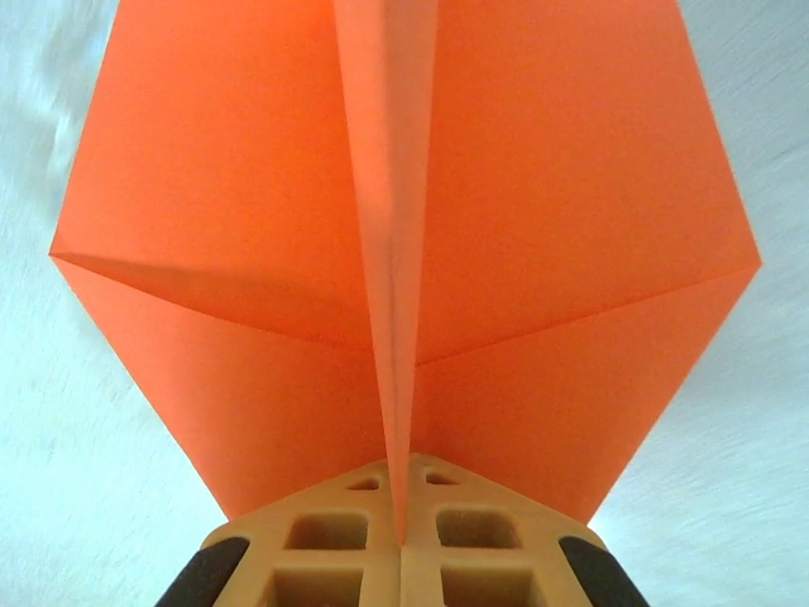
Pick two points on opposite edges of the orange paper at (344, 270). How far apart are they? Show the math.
True size ≈ 13.4 cm
Edge pixels: (62, 270), (754, 270)
Apparent size = 754 − 62 = 692 px
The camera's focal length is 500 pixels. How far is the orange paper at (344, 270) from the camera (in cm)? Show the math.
Distance = focal length × true size / apparent size = 500 × 13.4 / 692 = 9.7 cm
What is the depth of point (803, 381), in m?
0.11
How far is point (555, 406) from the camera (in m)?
0.10
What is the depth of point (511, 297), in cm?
9.5
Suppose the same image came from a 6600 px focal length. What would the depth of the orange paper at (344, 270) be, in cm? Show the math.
Distance = focal length × true size / apparent size = 6600 × 13.4 / 692 = 127.8 cm
